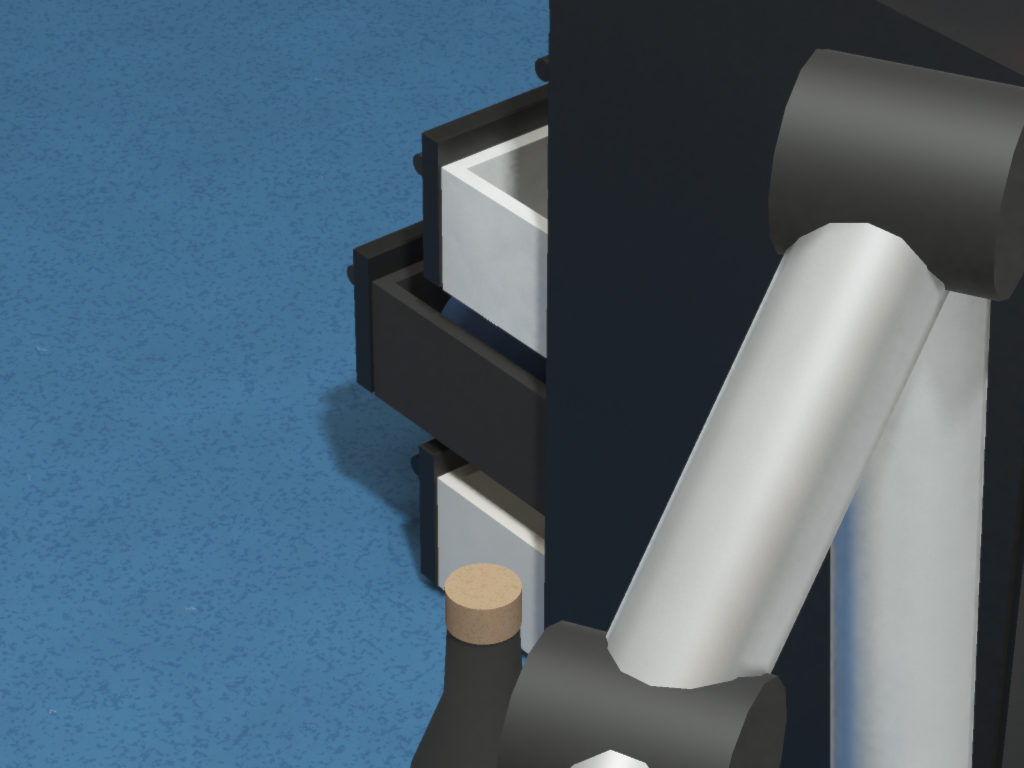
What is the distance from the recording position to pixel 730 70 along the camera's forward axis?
4.432 feet

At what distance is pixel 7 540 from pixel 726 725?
2.948ft

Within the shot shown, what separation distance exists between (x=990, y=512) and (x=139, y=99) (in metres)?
0.940

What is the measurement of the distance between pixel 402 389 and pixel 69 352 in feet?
0.980

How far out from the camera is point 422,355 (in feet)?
5.365

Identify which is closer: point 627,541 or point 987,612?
point 987,612

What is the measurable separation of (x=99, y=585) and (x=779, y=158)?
2.824 feet

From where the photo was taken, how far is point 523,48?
218.9 cm

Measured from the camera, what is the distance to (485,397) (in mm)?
1604

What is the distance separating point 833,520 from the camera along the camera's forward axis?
36.21 inches

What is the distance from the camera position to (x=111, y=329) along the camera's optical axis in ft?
6.264

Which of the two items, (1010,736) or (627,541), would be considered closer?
(1010,736)

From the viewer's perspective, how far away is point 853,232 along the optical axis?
910 millimetres

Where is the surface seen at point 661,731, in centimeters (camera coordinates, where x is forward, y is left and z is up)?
(90.3, -4.0, -9.2)

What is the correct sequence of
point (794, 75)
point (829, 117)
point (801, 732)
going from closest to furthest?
point (829, 117) → point (794, 75) → point (801, 732)

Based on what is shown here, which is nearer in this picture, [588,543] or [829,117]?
[829,117]

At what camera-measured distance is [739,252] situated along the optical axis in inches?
54.66

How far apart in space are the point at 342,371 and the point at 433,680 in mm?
277

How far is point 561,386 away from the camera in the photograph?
1.528 metres

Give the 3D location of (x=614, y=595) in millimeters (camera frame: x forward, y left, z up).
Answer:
(1554, -47, -96)

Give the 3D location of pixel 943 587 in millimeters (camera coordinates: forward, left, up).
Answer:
(1010, -128, -60)

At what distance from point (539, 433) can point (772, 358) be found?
667 mm

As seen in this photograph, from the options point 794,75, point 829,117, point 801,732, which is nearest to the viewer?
point 829,117
